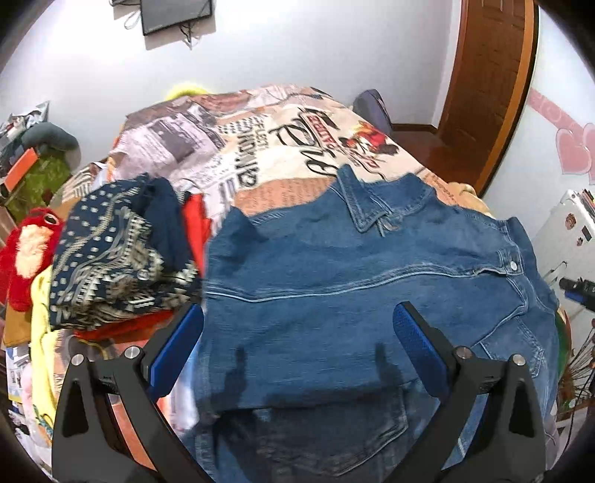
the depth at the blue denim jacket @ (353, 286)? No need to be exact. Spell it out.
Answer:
Twenty-one centimetres.
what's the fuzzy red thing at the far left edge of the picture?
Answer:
It looks like a red plush toy with a pale patch.
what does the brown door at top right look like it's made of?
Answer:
Wood, by the look of it
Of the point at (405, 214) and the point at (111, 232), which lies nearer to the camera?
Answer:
The point at (111, 232).
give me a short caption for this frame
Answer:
Gripper over a denim jacket on a clothes pile
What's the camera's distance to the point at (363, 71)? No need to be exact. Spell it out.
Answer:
One hundred twenty-five centimetres.
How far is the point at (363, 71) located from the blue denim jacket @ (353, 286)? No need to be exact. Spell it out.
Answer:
One hundred sixty-six centimetres.
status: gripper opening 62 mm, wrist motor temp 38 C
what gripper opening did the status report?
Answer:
The gripper opening was reported as 62 mm.
